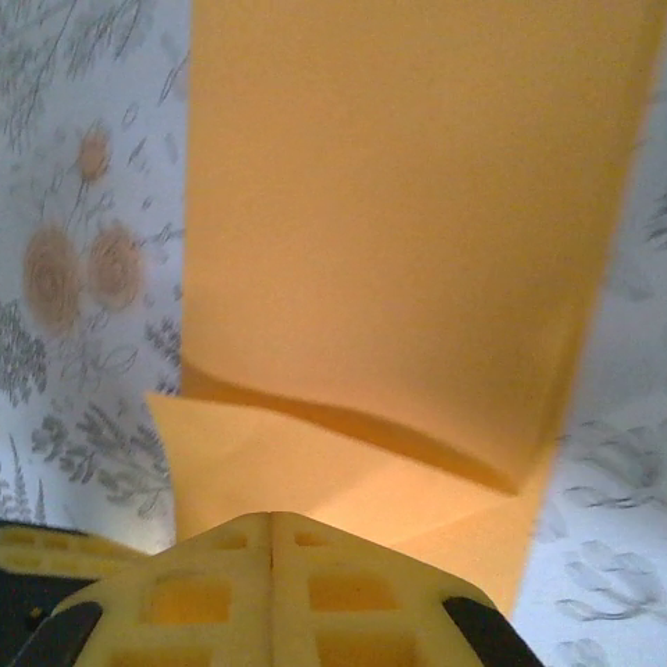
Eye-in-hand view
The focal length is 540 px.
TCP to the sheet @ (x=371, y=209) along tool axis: 5.0 cm
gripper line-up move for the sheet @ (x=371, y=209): right by 2.3 cm / up by 4.6 cm
